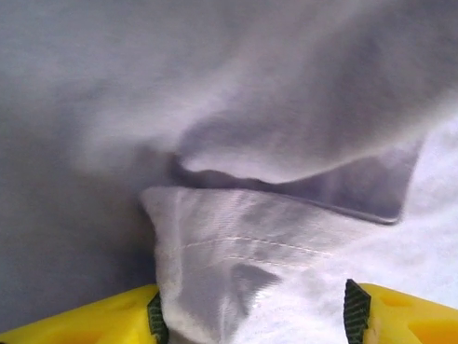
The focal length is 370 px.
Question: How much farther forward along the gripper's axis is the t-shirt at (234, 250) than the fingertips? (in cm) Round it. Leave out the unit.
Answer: 2

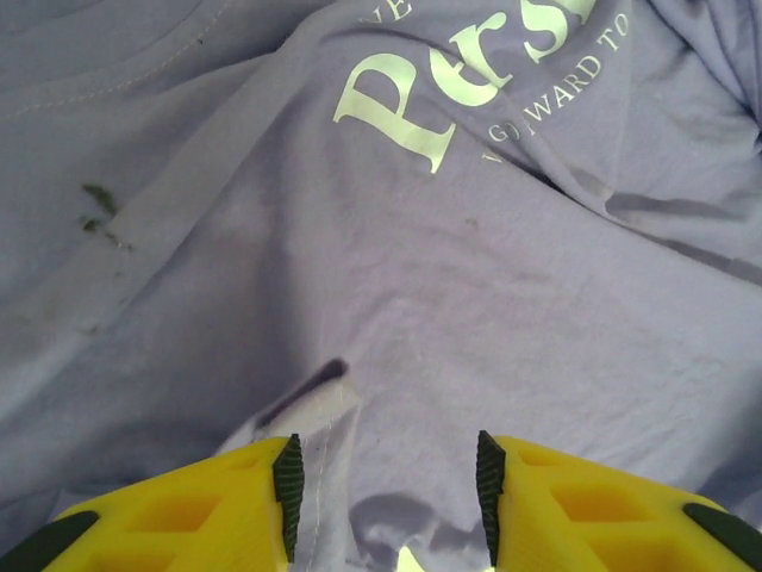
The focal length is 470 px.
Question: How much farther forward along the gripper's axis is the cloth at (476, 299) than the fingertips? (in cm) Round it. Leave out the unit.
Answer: 11

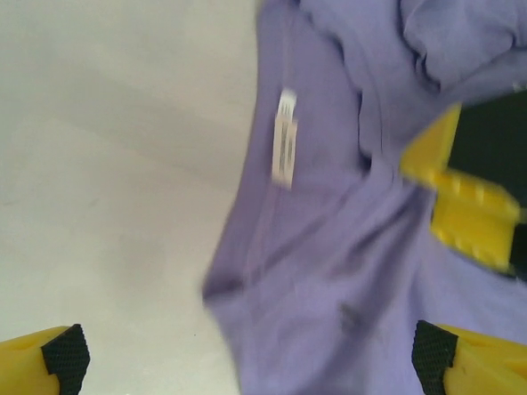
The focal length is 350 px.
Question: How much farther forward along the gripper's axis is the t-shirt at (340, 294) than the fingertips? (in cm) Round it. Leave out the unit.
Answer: 10

